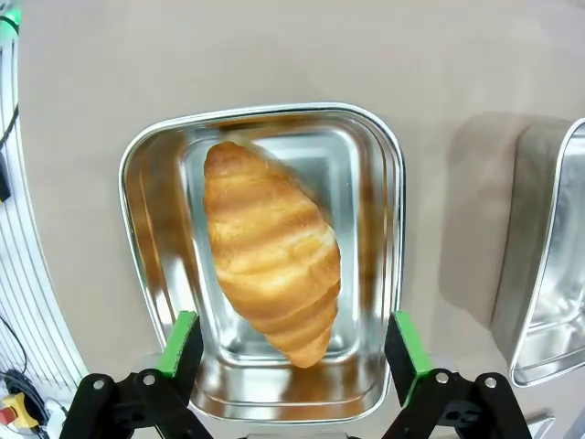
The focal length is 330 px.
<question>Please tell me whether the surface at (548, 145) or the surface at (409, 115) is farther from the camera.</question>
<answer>the surface at (409, 115)</answer>
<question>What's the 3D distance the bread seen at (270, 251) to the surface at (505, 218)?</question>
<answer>approximately 0.158 metres</answer>
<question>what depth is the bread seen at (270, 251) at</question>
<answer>approximately 0.156 metres</answer>
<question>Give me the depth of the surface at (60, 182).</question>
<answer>approximately 0.197 metres</answer>
